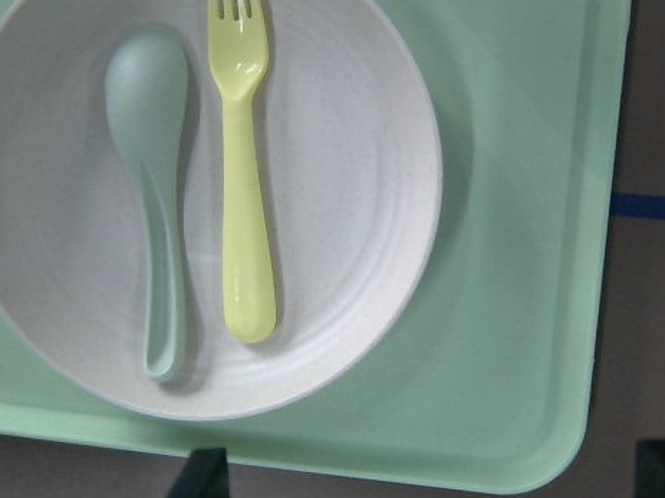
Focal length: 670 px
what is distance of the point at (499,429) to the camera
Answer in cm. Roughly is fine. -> 29cm.
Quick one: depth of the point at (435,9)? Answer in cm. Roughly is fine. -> 28cm.
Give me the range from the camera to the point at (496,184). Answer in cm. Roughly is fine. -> 28cm.
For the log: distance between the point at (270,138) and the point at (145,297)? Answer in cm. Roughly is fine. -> 9cm.
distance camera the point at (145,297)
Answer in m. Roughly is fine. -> 0.30m.
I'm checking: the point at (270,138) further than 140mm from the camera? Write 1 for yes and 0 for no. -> 1
